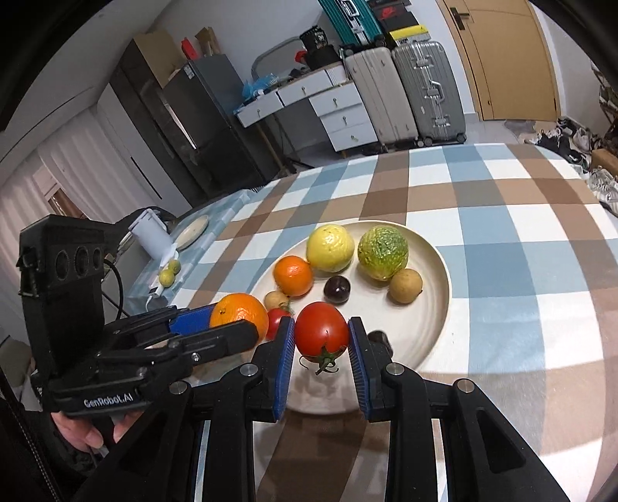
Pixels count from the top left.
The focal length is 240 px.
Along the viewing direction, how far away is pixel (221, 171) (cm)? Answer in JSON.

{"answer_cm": 212.3}

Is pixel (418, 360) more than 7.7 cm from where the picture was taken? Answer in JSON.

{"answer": true}

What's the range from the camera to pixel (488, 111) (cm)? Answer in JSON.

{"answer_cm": 136.0}

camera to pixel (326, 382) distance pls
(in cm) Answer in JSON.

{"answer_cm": 17.3}

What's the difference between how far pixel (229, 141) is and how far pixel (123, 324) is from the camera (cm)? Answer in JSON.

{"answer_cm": 166.6}

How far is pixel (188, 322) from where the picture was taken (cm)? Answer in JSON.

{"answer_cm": 15.8}

